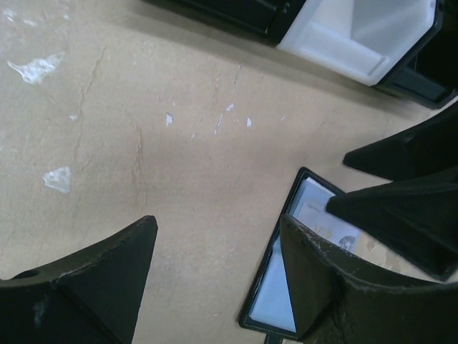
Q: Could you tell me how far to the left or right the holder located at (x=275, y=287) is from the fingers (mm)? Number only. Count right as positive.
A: 49
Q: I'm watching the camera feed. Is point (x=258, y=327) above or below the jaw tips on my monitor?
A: below
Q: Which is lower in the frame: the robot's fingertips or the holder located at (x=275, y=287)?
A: the holder located at (x=275, y=287)
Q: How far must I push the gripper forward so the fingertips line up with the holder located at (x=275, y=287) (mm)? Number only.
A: 15
